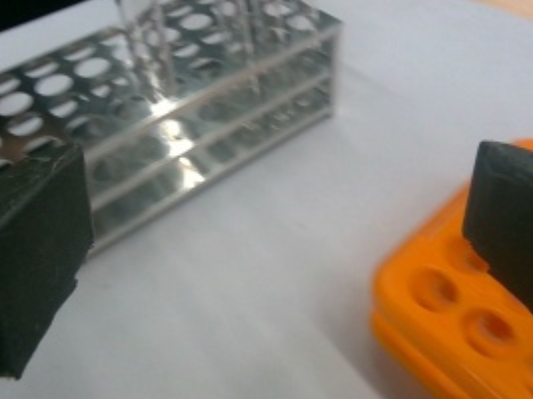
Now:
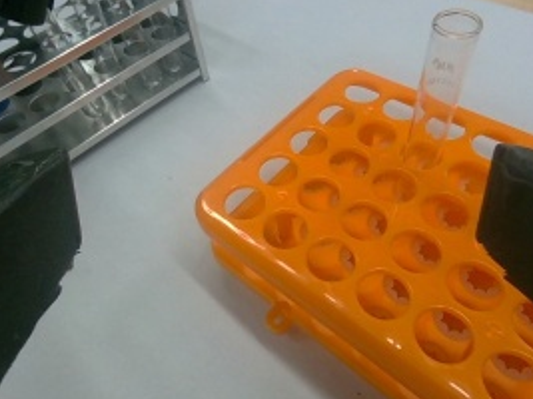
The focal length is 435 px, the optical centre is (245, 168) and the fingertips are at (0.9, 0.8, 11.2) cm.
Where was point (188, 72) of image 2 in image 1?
[318, 108]
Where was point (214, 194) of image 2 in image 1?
[397, 273]
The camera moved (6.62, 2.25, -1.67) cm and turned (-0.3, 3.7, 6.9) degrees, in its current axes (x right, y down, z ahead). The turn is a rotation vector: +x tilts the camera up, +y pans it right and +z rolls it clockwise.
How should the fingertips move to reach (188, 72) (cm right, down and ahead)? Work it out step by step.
In image 1: (318, 108)
Lens distortion: small
Without the rotation = (318, 108) rotated by (0.3, -3.7, -6.9) degrees = (282, 100)
Shift in x = 282 - 188 = 94 px
Pixels from centre = 282 - 245 = 37 px
Depth = (focal length * move right - pixels from centre * move ahead) / shift = (435 * 6.62 - 37 * (-1.67)) / 94 = (2879.7 - (-61.79)) / 94 = 2941.49 / 94 = 31.3 cm
Right of the camera = (x - centre x) * depth / focal length = (188 - 245) * 31.3 / 435 = -4.1 cm
Down from the camera = (y - centre y) * depth / focal length = (72 - 168) * 31.3 / 435 = -6.9 cm
From the fingertips = (right, down, depth) - fingertips = (-4.1, -6.9, 31.3) - (0.9, 0.8, 11.2) = (-5.0, -7.7, 20.1) cm
Would the fingertips close on that exact spot? no
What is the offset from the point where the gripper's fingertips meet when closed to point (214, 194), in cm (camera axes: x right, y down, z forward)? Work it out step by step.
In image 1: (397, 273)
Lens distortion: small
Without the rotation = (397, 273) rotated by (0.3, -3.7, -6.9) degrees = (377, 252)
Shift in x = 377 - 214 = 163 px
Pixels from centre = 377 - 245 = 132 px
Depth = (focal length * move right - pixels from centre * move ahead) / shift = (435 * 6.62 - 132 * (-1.67)) / 163 = (2879.7 - (-220.44)) / 163 = 3100.14 / 163 = 19.0 cm
Right of the camera = (x - centre x) * depth / focal length = (214 - 245) * 19.0 / 435 = -1.4 cm
Down from the camera = (y - centre y) * depth / focal length = (194 - 168) * 19.0 / 435 = 1.1 cm
From the fingertips = (right, down, depth) - fingertips = (-1.4, 1.1, 19.0) - (0.9, 0.8, 11.2) = (-2.3, 0.3, 7.8) cm
Would the fingertips close on that exact spot? no
